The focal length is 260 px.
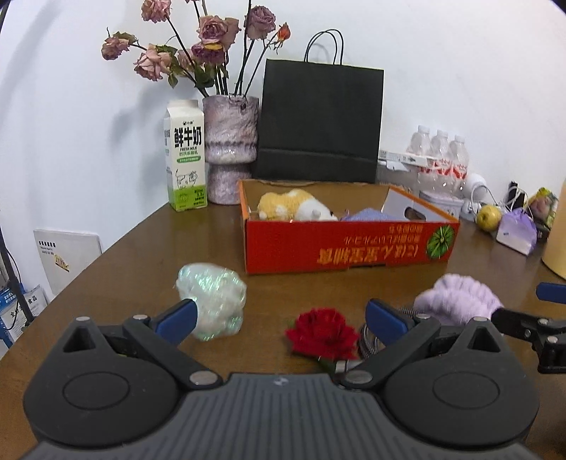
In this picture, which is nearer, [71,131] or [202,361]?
[202,361]

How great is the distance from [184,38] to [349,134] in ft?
1.631

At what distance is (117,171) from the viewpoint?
65.6 cm

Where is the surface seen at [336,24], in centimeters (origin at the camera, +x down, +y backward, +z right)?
(-52.9, -49.2, 13.6)

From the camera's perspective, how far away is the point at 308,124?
50.3cm

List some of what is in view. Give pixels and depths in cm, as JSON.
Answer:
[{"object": "black paper bag", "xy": [320, 122], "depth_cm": 50.0}, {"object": "apple", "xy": [489, 213], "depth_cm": 48.9}, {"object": "milk carton", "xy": [185, 159], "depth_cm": 48.8}, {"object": "orange cardboard box", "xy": [348, 248], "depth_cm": 31.8}, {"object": "yellow-and-white plush toy", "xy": [294, 210], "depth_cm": 44.1}, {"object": "shiny white wrapped ball", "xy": [212, 301], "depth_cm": 20.0}]

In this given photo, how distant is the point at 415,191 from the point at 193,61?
0.598 meters

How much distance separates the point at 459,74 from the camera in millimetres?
511

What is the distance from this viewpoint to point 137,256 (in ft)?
1.115

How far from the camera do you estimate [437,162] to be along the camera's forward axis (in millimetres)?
568

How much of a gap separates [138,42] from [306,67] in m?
0.489

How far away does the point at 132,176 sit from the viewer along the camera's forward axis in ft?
2.172

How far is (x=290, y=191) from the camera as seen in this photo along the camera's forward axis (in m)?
0.467

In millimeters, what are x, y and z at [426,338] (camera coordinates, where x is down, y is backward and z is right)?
(35, -75, 50)

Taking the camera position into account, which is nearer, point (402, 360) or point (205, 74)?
point (402, 360)

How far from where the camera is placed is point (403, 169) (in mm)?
518

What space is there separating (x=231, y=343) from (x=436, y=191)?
24.27 inches

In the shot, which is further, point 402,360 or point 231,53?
point 231,53
